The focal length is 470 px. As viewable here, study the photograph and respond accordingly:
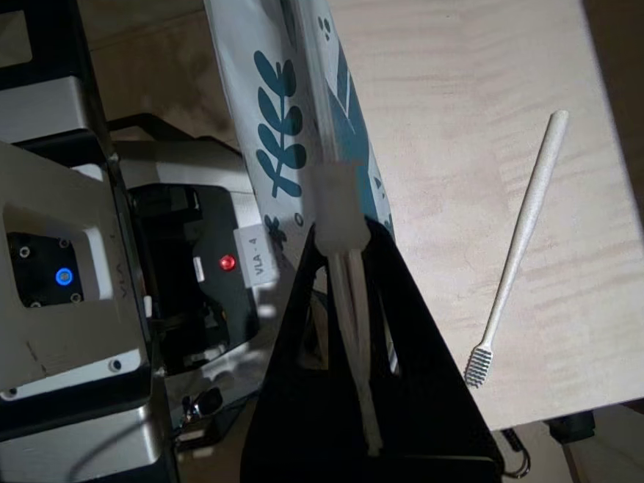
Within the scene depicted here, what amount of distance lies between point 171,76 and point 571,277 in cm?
104.4

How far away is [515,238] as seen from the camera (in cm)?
29.6

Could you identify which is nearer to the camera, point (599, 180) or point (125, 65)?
point (599, 180)

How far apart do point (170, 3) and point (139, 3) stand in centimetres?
7.9

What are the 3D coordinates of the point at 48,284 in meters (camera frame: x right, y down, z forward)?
(-0.264, 0.042, 0.446)

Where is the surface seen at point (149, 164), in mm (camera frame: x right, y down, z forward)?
(-305, -136, 828)

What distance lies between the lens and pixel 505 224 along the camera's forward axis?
296mm

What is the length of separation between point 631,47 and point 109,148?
0.45 m

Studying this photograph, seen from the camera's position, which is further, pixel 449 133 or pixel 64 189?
pixel 64 189

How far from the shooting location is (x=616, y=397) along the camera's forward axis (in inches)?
11.03

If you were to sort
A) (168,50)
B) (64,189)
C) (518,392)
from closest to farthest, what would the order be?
(518,392) < (64,189) < (168,50)

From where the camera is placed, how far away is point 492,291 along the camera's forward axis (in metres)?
0.29

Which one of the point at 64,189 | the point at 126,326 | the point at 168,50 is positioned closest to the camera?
the point at 64,189

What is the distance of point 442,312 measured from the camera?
292 mm

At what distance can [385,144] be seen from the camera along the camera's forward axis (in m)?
0.30

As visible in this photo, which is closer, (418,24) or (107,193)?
(418,24)

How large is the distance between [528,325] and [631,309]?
2.48 inches

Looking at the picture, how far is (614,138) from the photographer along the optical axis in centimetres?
30.1

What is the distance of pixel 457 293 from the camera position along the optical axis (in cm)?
29.3

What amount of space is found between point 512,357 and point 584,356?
0.04 m

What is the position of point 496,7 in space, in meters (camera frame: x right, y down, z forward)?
(0.113, -0.151, 0.307)

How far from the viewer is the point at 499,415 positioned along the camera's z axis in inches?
11.09

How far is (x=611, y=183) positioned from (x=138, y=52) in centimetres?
110.8
